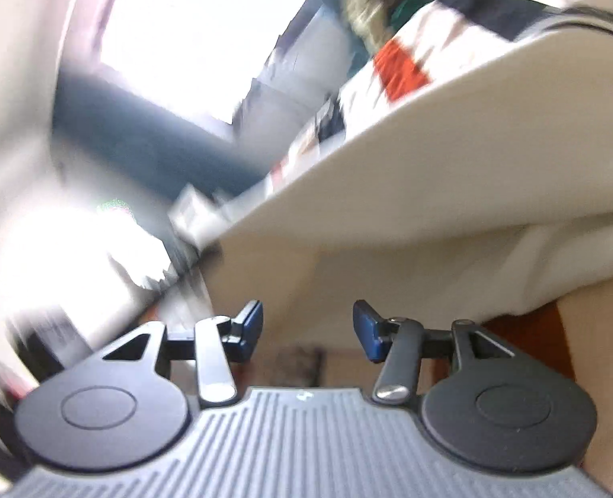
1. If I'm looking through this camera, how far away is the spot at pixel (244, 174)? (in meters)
Roughly 2.04 metres.
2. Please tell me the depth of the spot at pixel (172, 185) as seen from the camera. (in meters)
The spot at pixel (172, 185) sits about 2.16 metres away.
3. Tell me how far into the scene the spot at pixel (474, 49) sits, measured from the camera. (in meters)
The camera is 0.29 metres from the spot at pixel (474, 49).
